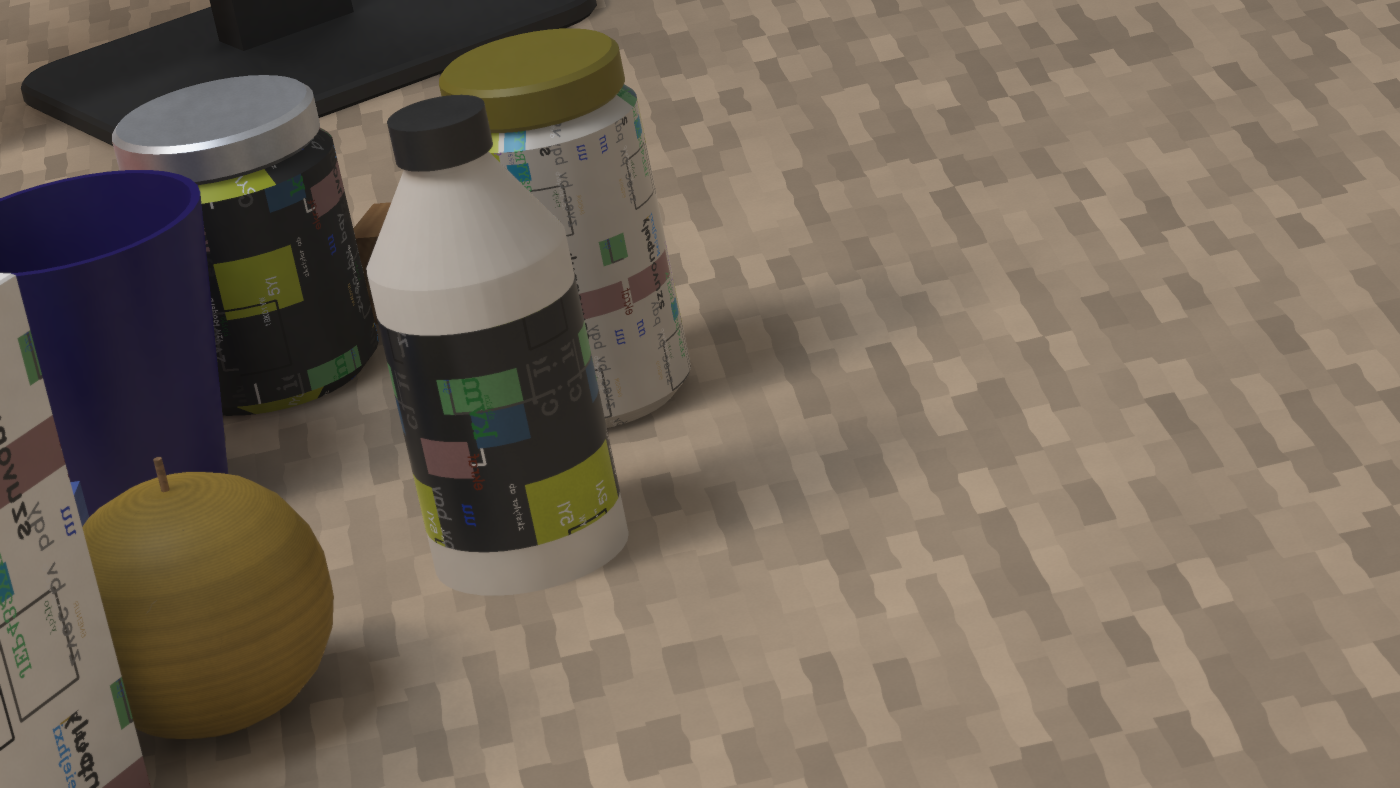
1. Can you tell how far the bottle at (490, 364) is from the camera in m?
~1.29 m
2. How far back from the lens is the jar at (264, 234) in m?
~1.47 m
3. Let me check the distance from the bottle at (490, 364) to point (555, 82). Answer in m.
~0.13 m
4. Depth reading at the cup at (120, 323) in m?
~1.38 m
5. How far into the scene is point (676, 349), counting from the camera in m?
~1.43 m
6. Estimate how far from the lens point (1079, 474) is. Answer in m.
~1.33 m
